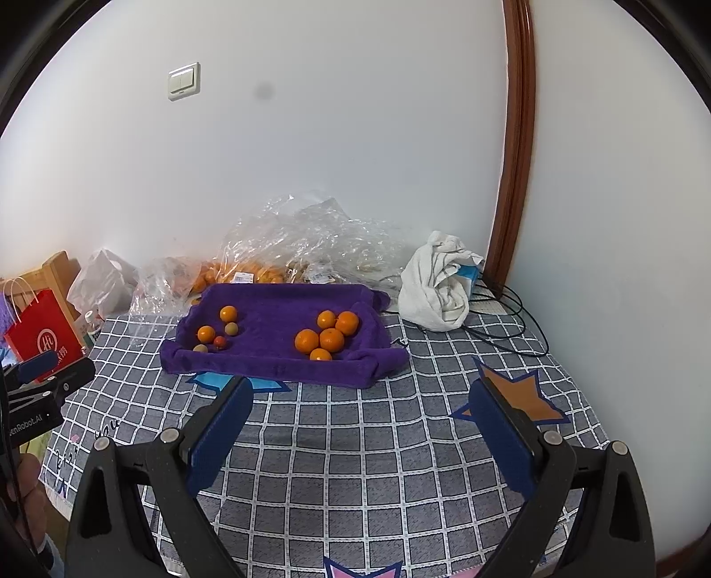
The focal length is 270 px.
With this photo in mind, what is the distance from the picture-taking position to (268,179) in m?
0.564

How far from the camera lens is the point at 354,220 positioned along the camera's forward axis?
637mm

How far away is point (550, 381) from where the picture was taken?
1.245 ft

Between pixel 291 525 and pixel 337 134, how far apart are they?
684 mm

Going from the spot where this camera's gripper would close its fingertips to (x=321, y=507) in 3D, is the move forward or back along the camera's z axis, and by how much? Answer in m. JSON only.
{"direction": "forward", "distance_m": 0.108}

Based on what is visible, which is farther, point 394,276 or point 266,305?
point 394,276

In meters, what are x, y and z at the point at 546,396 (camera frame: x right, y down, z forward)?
(0.297, 0.149, 0.348)

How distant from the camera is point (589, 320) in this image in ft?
1.237

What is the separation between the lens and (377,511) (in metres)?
0.234

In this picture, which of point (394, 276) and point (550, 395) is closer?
point (550, 395)

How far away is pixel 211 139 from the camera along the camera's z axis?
19.18 inches

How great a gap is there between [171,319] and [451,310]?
1.833ft

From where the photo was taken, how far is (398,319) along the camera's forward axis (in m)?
0.508

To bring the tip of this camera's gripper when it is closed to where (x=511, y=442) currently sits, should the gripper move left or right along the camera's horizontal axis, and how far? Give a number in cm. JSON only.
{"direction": "right", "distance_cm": 4.8}

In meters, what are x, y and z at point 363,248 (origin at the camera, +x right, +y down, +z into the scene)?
(0.005, -0.123, 0.614)

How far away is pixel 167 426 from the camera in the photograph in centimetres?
29.2

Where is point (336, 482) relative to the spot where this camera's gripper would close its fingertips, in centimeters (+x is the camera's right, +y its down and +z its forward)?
(-2.9, 16.6, 13.2)

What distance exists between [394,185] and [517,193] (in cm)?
31.1

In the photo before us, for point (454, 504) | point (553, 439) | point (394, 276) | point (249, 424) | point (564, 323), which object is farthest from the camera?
point (394, 276)

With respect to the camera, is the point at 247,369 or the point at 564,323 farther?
the point at 564,323

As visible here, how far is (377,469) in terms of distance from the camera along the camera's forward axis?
0.278 m

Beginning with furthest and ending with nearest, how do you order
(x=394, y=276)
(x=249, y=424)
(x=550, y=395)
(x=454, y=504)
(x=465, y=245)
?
(x=465, y=245)
(x=394, y=276)
(x=550, y=395)
(x=249, y=424)
(x=454, y=504)

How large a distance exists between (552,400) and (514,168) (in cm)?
52.5

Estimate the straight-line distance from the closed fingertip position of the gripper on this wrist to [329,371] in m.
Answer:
0.261

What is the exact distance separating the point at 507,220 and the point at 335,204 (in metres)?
0.437

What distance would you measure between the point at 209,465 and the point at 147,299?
594mm

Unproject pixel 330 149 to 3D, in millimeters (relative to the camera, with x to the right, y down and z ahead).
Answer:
(-67, -342, 539)
